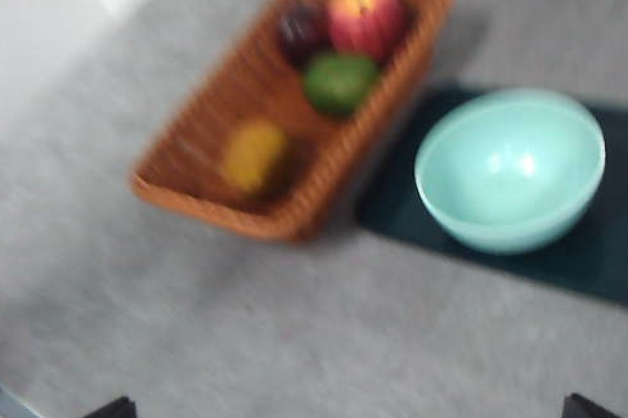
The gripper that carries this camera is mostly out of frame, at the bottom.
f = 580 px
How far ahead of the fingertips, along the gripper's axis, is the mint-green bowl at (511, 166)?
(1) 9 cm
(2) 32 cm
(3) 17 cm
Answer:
(2)
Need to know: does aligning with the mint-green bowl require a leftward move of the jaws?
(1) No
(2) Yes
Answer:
(1)
